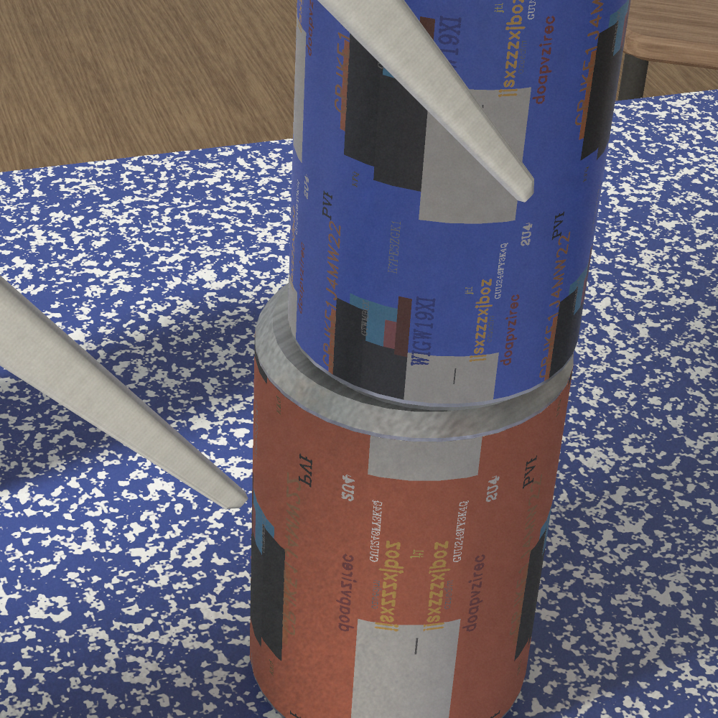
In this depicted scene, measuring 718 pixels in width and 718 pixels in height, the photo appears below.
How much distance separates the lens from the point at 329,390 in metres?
0.359

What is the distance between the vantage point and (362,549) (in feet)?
1.228

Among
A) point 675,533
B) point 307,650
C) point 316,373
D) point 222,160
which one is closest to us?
point 316,373

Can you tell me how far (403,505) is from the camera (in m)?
0.365

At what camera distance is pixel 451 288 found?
332mm

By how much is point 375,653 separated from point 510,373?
84 mm

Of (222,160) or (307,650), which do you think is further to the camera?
(222,160)

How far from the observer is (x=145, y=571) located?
469mm

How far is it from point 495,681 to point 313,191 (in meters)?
0.143

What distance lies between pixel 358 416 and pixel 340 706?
88 mm

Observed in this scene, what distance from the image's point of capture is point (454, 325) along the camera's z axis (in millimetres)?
337

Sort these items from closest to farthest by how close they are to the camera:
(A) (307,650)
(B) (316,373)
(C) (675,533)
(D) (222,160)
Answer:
(B) (316,373) < (A) (307,650) < (C) (675,533) < (D) (222,160)

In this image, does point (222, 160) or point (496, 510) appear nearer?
point (496, 510)

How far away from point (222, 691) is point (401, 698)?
5.7cm

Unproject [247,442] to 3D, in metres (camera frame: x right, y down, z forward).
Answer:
(-0.035, 0.026, 0.518)

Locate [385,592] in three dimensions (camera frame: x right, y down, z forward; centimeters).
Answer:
(0.6, 5.4, 38.0)

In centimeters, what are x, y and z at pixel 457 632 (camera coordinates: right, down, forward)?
(2.3, 6.5, 39.1)

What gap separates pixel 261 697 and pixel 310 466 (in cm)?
9.2

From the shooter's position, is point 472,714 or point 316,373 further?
point 472,714

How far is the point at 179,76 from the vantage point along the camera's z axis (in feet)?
9.081

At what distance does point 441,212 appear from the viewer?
32.2 centimetres

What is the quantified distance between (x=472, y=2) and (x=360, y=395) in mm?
97

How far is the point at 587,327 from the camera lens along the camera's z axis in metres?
0.580
